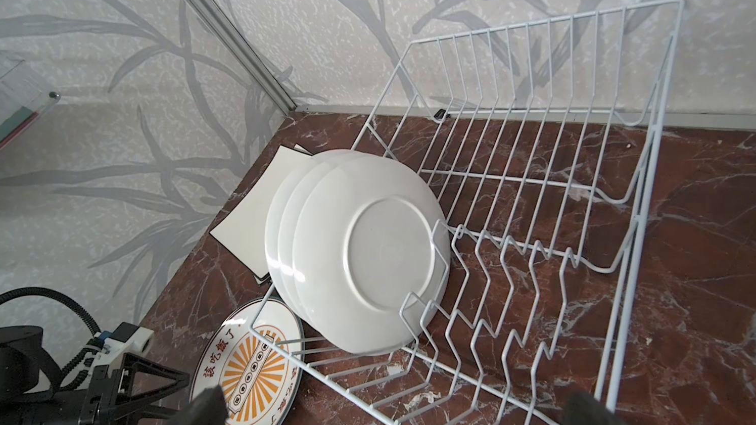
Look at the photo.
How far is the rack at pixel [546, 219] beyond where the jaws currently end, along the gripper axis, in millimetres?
295mm.
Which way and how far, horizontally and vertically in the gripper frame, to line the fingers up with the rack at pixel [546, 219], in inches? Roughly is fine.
Right 8in, down 4in.
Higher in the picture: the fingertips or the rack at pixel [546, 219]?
The rack at pixel [546, 219].
